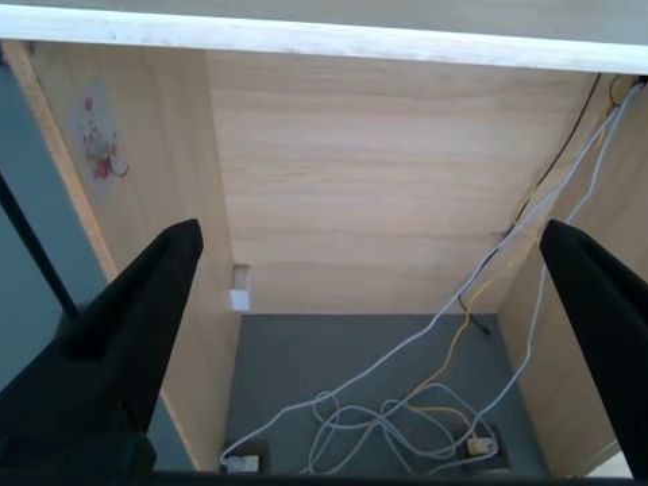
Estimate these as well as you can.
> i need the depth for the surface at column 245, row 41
Around 31 centimetres.
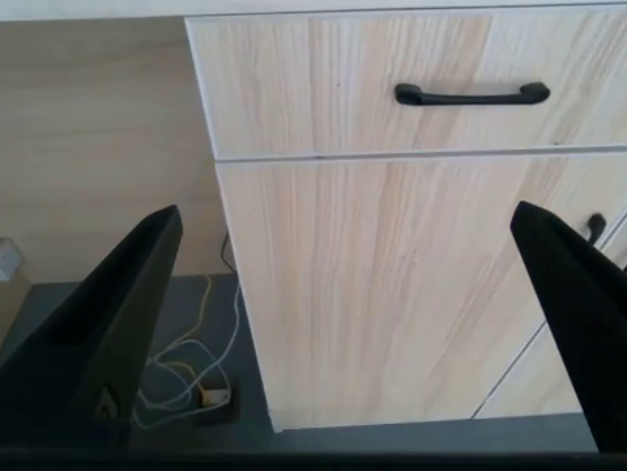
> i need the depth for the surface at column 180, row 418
Around 111 centimetres.
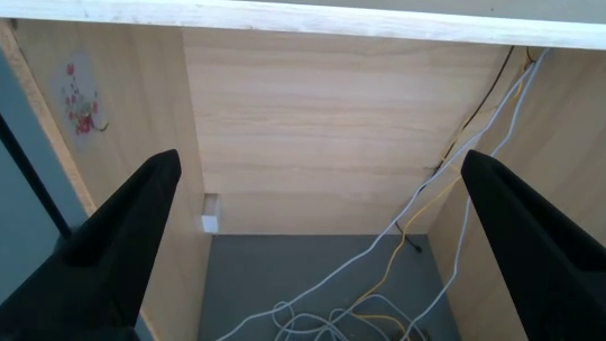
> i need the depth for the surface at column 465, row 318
Around 110 centimetres.
